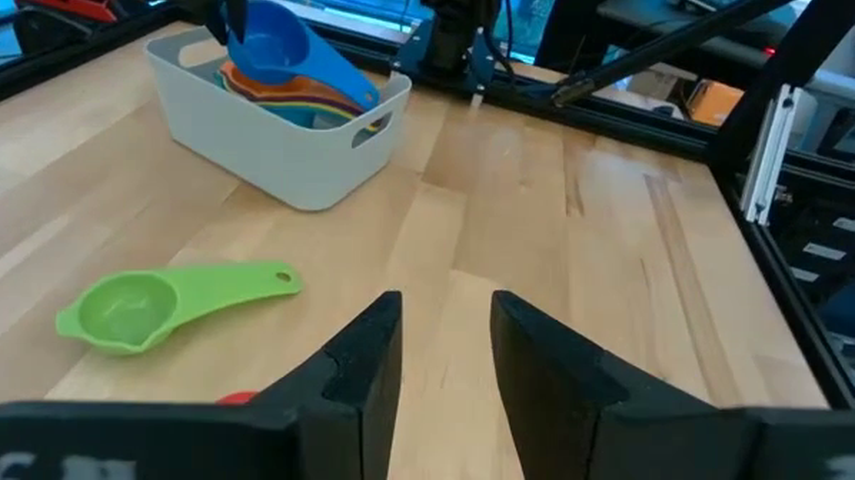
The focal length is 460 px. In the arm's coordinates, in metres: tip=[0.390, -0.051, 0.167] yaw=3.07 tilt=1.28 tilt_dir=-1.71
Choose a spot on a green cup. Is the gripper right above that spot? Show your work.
Green cup: at (155, 306)
Spot straight below the gripper: below the picture
Offset right in the picture ≈ -0.128 m
Offset up in the picture ≈ 0.115 m
Picture right, in the arm's axes = (cos(yaw), sin(yaw)) = (cos(3.07), sin(3.07)) = (-0.997, 0.072)
Picture up, in the arm's axes = (-sin(yaw), cos(yaw)) = (-0.072, -0.997)
Move = offset right × picture right + offset up × picture up = -0.128 × (-0.997, 0.072) + 0.115 × (-0.072, -0.997) = (0.119, -0.124) m
Target = tip + move = (0.390, -0.051) + (0.119, -0.124) = (0.509, -0.175) m
Length of the move = √(0.119² + (-0.124)²) = 0.172 m
Lined up (within 0.02 m)? 0.172 ≥ 0.02, so no
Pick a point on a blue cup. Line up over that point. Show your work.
Blue cup: at (276, 45)
Spot straight below the gripper: below the picture
Offset right in the picture ≈ -0.106 m
Offset up in the picture ≈ 0.323 m
Picture right, in the arm's axes = (cos(yaw), sin(yaw)) = (cos(3.07), sin(3.07)) = (-0.997, 0.072)
Picture up, in the arm's axes = (-sin(yaw), cos(yaw)) = (-0.072, -0.997)
Move = offset right × picture right + offset up × picture up = -0.106 × (-0.997, 0.072) + 0.323 × (-0.072, -0.997) = (0.082, -0.330) m
Target = tip + move = (0.390, -0.051) + (0.082, -0.330) = (0.472, -0.381) m
Length of the move = √(0.082² + (-0.330)²) = 0.340 m
Lined up to begin with (within 0.02 m)? 0.340 ≥ 0.02, so no
